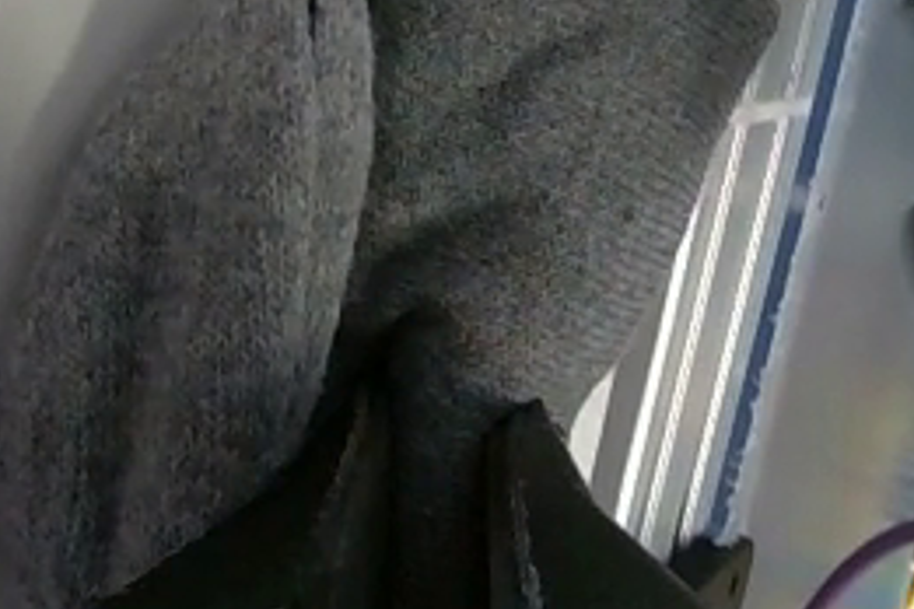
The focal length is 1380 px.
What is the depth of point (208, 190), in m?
0.11
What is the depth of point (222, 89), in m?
0.12
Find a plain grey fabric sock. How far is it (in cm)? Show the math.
Location: (162, 365)
Edges: (71, 178), (344, 289)
Span in pixels = sqrt((344 - 71)**2 + (289 - 178)**2) = 295 px
True span ~ 2.5 cm
Distance = focal length * true span / span in pixels = 1380 * 2.5 / 295 = 11.7 cm
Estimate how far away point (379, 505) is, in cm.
11.6
